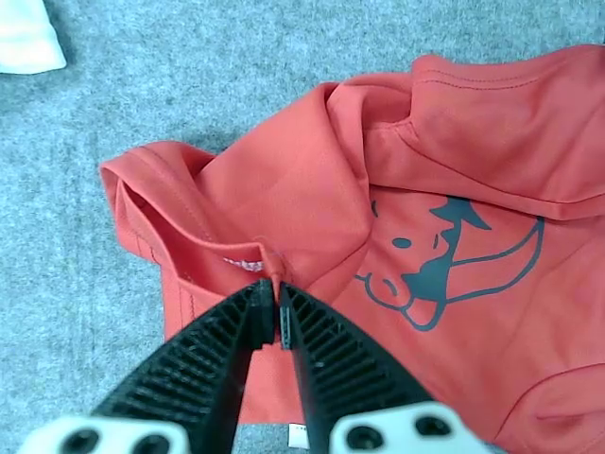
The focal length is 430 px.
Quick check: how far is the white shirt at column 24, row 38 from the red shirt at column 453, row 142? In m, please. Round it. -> Around 0.23 m.
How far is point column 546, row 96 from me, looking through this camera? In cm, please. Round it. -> About 19 cm from the camera.
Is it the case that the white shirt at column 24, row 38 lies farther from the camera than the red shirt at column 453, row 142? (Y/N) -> Y
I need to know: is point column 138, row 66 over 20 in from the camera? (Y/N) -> N
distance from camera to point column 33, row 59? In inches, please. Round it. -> Its depth is about 9 in.
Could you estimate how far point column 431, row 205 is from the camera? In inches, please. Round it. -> 9 in or so.
